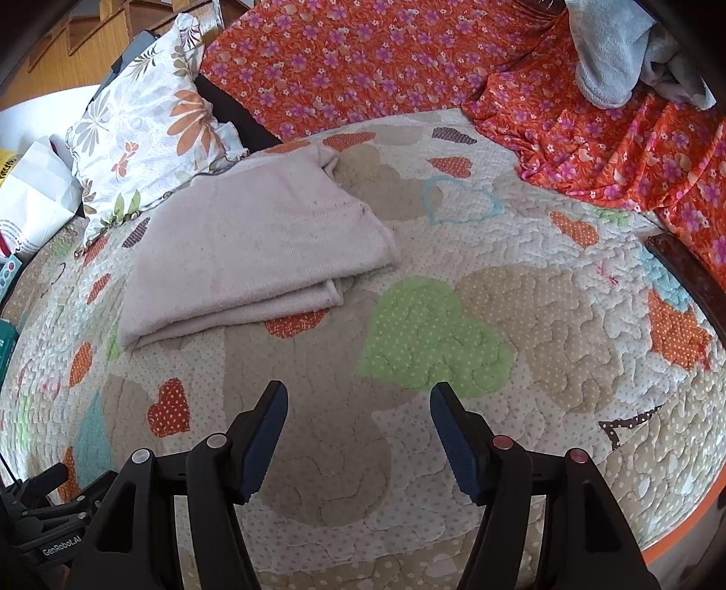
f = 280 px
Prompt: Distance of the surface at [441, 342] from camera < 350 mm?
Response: yep

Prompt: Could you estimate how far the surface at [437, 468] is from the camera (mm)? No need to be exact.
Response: approx. 115 mm

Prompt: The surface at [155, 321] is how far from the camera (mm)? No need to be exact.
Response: approx. 165 mm

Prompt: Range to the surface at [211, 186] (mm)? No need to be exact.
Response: approx. 252 mm

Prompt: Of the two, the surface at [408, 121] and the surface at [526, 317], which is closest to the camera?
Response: the surface at [526, 317]

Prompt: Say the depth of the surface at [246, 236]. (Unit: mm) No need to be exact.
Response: approx. 200 mm

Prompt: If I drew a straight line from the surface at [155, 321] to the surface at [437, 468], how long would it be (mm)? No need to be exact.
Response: approx. 205 mm

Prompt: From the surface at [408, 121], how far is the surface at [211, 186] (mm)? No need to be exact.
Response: approx. 385 mm

